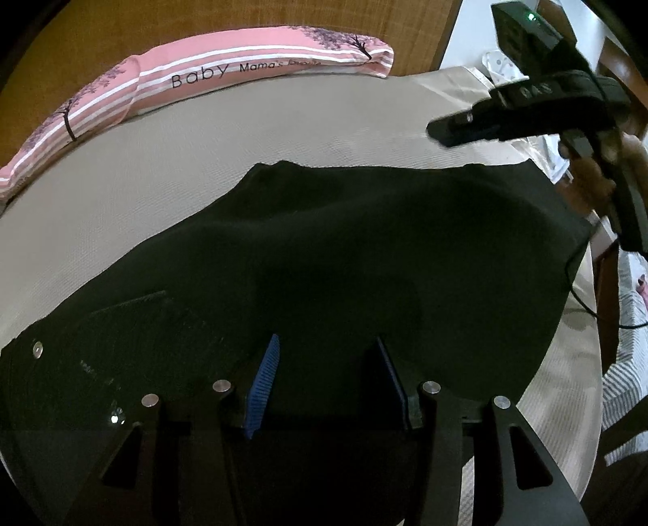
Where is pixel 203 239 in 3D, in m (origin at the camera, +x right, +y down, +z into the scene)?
(-0.070, -0.019, 0.129)

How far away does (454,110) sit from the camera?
1.343ft

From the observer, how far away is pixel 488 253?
160 mm

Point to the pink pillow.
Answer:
(227, 61)

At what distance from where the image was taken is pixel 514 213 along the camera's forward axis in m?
0.181

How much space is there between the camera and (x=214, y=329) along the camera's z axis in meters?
0.111

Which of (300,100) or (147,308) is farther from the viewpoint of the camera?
(300,100)

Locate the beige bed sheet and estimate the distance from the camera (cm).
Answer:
[284,121], 25.8 cm

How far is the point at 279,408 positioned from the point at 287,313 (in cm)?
4.7

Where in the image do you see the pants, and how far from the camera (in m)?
(344, 251), 0.139 m

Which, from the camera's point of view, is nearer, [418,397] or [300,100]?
[418,397]

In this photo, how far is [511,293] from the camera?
147 mm

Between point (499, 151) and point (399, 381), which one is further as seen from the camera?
point (499, 151)

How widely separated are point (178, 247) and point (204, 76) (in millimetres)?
351

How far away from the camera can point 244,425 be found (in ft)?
0.194

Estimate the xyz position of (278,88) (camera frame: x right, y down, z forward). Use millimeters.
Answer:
(-79, -304, 323)

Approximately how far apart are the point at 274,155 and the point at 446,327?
20.6 centimetres

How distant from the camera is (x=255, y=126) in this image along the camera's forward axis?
0.811 feet

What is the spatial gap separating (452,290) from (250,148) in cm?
22.2

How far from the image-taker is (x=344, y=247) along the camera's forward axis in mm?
140
